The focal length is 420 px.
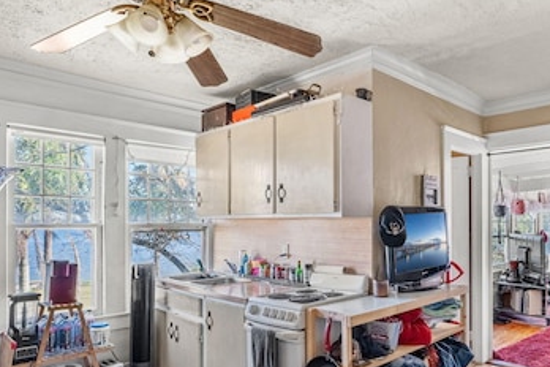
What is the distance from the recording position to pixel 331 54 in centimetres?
306

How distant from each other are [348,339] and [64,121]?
288 cm

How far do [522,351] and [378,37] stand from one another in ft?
11.8

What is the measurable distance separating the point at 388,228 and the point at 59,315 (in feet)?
8.60

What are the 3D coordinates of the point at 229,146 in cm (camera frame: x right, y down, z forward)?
(-33, -29, 371)

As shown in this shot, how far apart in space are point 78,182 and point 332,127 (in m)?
2.28

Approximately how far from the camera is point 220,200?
12.4 feet

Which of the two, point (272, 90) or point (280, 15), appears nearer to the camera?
point (280, 15)

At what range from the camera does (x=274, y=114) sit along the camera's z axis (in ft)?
10.7

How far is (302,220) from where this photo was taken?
11.3 feet

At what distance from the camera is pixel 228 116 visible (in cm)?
386

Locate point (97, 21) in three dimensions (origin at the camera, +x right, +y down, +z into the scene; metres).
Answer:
(-0.72, -0.67, 2.06)

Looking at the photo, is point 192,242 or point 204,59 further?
point 192,242

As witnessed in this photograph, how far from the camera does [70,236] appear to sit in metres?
3.75

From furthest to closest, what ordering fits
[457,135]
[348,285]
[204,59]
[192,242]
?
[192,242] → [457,135] → [348,285] → [204,59]

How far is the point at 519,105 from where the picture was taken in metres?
3.66

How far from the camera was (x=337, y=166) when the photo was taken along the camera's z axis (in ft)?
8.85

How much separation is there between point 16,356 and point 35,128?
1659mm

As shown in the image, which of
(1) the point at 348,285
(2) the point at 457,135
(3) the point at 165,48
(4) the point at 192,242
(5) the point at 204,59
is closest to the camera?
(3) the point at 165,48

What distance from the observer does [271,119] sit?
327 cm

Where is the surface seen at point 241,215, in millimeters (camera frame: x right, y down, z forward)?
(-238, 283, 3499)

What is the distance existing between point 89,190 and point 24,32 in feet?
4.20

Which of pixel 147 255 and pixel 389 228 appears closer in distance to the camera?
pixel 389 228
